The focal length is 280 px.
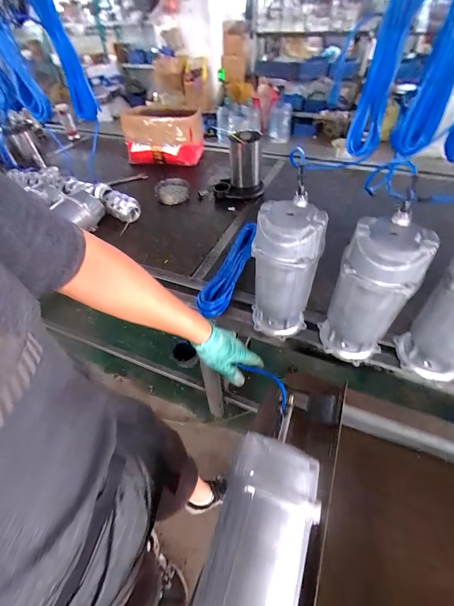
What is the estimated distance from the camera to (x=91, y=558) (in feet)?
0.966

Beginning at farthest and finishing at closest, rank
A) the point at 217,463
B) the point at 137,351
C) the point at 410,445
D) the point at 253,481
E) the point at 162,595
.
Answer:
the point at 137,351, the point at 217,463, the point at 162,595, the point at 410,445, the point at 253,481

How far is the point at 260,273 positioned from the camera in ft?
1.884

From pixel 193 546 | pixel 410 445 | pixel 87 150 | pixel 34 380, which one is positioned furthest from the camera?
pixel 87 150

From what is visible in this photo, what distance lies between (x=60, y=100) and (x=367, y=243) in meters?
2.113

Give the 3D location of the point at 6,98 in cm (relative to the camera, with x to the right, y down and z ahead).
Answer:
(-81.1, -75.1, 103.7)

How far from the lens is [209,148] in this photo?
1.594 meters

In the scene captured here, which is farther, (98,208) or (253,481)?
(98,208)

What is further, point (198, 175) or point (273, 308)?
point (198, 175)

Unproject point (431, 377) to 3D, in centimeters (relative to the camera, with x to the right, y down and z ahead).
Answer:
(43.1, 15.7, 59.4)

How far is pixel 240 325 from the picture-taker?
0.720 m

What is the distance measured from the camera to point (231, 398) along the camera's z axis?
127.4cm

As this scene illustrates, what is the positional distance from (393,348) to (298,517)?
1.479 ft

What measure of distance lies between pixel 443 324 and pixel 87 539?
60.9 centimetres

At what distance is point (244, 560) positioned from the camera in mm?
345

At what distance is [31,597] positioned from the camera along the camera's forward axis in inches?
9.06

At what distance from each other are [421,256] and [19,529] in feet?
1.827

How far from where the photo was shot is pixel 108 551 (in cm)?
31.5

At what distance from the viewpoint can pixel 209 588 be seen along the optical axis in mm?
346

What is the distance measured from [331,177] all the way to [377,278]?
951 mm

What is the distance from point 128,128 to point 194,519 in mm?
1761

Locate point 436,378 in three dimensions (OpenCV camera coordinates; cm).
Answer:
(43.8, 15.8, 59.1)
